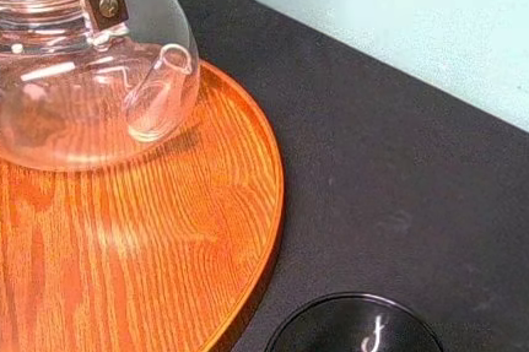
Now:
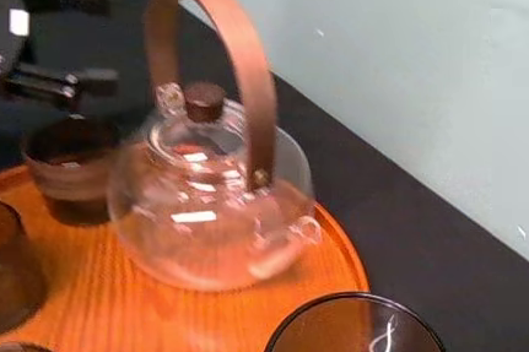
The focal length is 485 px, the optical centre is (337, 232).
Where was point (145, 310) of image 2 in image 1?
[15, 205]
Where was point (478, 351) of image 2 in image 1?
[407, 190]
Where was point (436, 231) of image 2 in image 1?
[350, 82]
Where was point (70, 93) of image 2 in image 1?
out of view
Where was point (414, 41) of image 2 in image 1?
out of view
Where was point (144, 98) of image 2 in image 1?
out of view
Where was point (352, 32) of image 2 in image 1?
out of view
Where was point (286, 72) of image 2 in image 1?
out of view
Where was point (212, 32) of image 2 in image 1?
out of view
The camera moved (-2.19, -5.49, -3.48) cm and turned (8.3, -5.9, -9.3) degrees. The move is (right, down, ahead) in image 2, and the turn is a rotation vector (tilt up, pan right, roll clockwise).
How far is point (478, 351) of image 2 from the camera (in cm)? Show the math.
In image 1: (407, 190)
Lens distortion: small
Without the rotation = (407, 190) rotated by (-8.3, 5.9, 9.3) degrees = (459, 276)
Shift in y = 276 - 351 = -75 px
Pixels from centre = 276 - 232 = 44 px
Depth = (focal length * move down - pixels from centre * move ahead) / shift = (485 * (-5.49) - 44 * (-3.48)) / (-75) = (-2662.65 - (-153.12)) / (-75) = -2509.53 / (-75) = 33.5 cm
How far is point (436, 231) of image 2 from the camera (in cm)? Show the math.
In image 1: (350, 82)
Lens distortion: small
Without the rotation = (350, 82) rotated by (-8.3, 5.9, 9.3) degrees = (417, 163)
Shift in y = 163 - 231 = -68 px
Pixels from centre = 163 - 232 = -69 px
Depth = (focal length * move down - pixels from centre * move ahead) / shift = (485 * (-5.49) - (-69) * (-3.48)) / (-68) = (-2662.65 - 240.12) / (-68) = -2902.77 / (-68) = 42.7 cm
